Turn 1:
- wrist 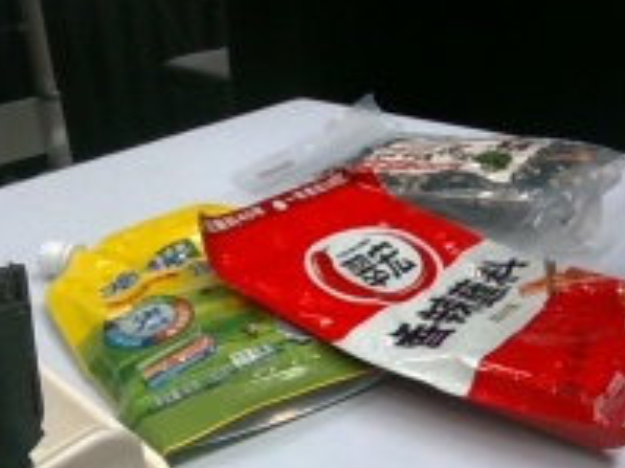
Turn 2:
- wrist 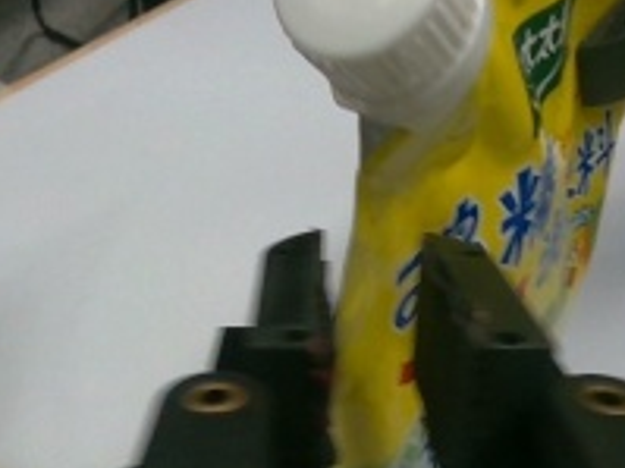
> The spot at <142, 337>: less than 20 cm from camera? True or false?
False.
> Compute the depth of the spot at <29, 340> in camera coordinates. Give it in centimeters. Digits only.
31.0
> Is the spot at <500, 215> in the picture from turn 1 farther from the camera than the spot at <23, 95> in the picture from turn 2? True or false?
False.
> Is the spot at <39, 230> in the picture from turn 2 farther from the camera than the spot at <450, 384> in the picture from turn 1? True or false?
True.
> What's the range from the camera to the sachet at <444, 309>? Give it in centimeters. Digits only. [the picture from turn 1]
32.3
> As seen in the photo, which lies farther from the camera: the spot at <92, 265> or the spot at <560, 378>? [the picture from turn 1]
spot at <92, 265>
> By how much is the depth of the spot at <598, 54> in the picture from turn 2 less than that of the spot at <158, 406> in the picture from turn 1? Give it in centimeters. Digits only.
10.9
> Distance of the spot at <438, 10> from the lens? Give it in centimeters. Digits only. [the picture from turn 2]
8.9
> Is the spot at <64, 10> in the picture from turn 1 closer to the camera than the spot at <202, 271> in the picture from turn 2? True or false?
False.
